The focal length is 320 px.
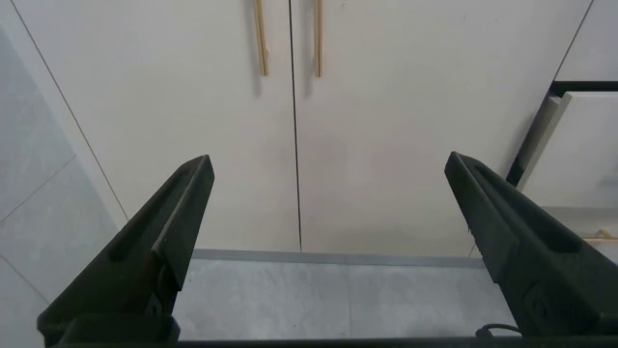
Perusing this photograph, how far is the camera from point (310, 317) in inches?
29.82

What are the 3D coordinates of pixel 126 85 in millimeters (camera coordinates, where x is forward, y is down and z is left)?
(521, -154, 302)

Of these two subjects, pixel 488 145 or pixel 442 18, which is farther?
pixel 488 145

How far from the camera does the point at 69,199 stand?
599 millimetres

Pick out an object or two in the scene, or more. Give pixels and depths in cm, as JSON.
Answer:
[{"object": "cabinet doors", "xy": [289, 115], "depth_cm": 54.3}]

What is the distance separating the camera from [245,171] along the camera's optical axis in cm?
62.2

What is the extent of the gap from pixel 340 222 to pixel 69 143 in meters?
0.562

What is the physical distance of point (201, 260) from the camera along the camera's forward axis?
2.878 ft

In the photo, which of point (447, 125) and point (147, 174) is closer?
point (447, 125)

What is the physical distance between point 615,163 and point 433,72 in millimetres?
402

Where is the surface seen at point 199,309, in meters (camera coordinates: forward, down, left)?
(0.775, 0.325, 0.269)

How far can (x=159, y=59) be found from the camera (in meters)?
0.491

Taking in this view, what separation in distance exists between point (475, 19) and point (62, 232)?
78.5 centimetres

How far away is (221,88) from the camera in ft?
1.694

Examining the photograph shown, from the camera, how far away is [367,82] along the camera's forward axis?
1.639ft

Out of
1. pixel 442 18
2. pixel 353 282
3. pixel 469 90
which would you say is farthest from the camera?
pixel 353 282

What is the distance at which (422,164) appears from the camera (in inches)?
23.40

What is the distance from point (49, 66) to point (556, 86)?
31.99 inches
